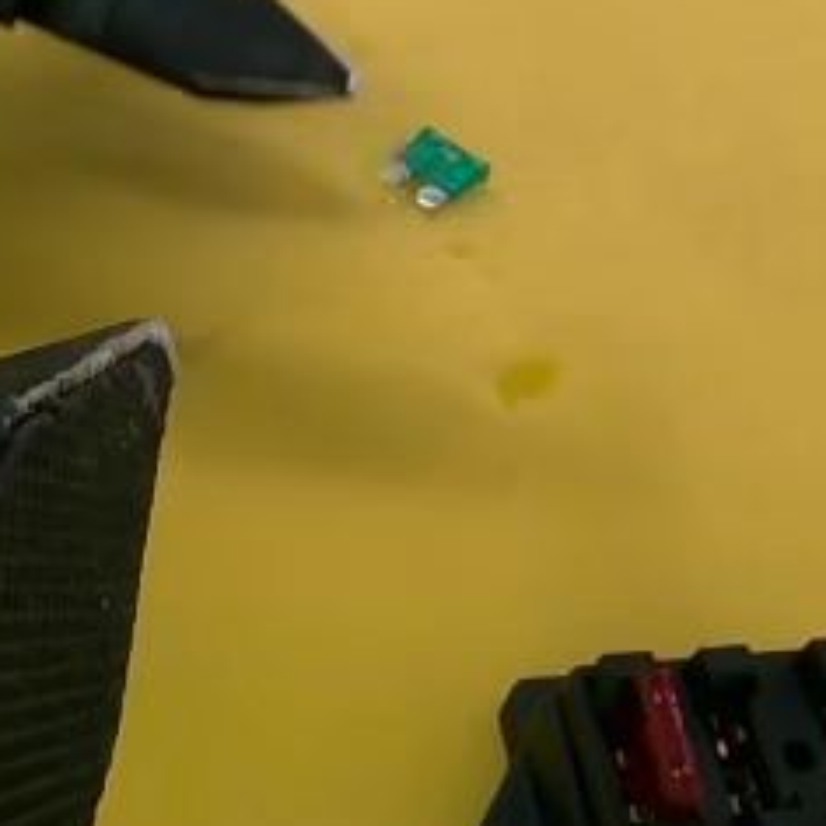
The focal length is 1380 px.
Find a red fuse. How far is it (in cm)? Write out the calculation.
Location: (663, 782)
Opposite edges: (644, 671), (669, 819)
Apparent size = √((669 − 644)² + (819 − 671)²) = 150 px
Physical size ≈ 1.9 cm
Depth = focal length × physical size / apparent size = 1380 × 1.9 / 150 = 17.5 cm
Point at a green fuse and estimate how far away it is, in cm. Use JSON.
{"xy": [428, 162], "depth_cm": 30.8}
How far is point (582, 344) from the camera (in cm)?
28.1
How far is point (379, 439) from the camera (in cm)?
25.0
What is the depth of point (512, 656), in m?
0.224
